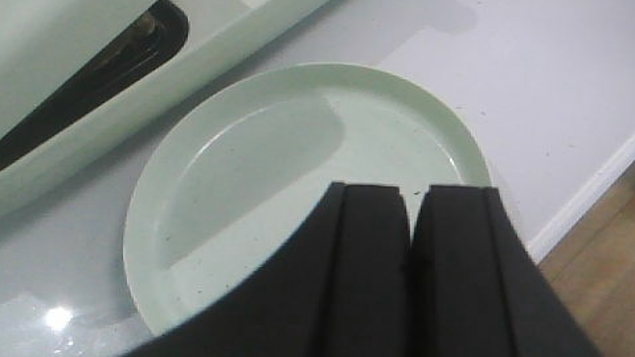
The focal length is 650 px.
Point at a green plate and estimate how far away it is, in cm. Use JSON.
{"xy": [248, 163], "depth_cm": 36.3}
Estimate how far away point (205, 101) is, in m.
0.366
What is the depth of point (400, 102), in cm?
38.4
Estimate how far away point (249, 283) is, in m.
0.082
